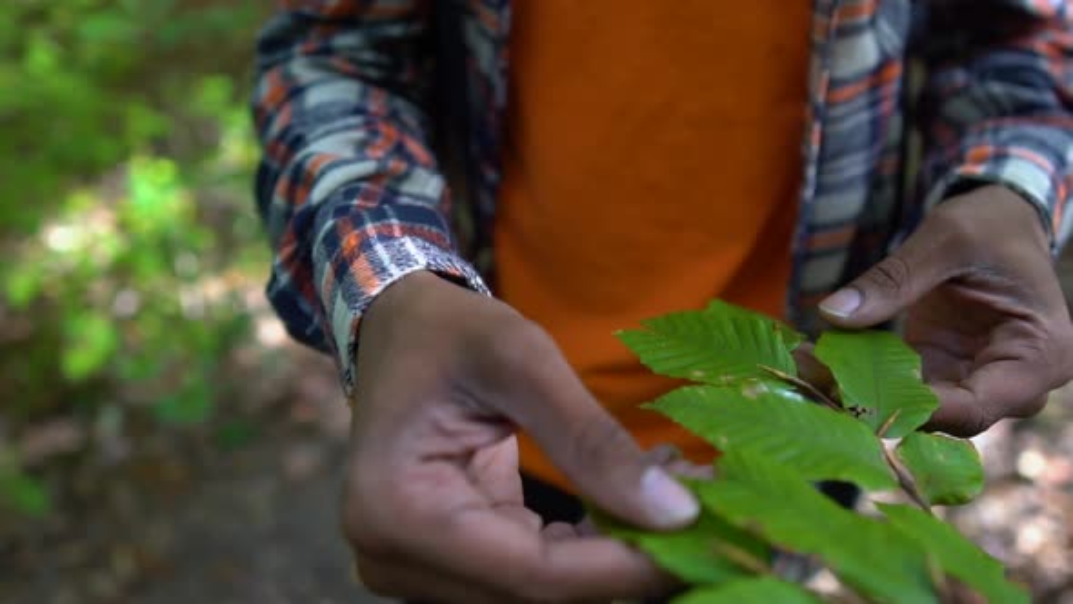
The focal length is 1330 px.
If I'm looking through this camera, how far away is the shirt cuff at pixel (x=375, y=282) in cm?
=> Around 63.7 cm.
